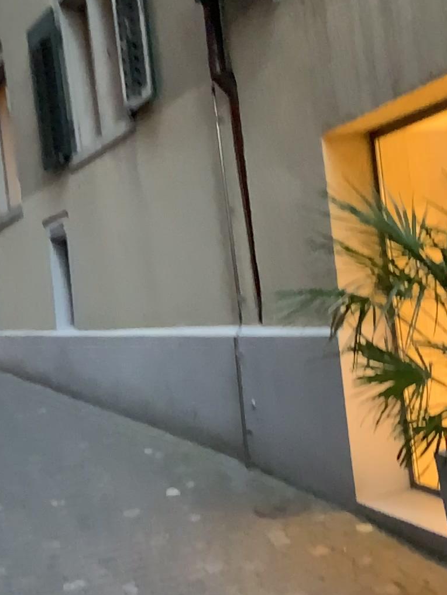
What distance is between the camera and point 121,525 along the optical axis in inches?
181

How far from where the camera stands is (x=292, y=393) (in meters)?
4.87

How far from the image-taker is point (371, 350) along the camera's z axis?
8.82ft

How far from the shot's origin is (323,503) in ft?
15.4

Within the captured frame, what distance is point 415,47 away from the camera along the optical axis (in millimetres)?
3615

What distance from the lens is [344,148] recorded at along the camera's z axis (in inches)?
174

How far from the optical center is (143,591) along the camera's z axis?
3.72 meters

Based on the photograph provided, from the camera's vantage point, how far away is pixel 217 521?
4.55m

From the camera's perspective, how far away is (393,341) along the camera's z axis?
2631mm
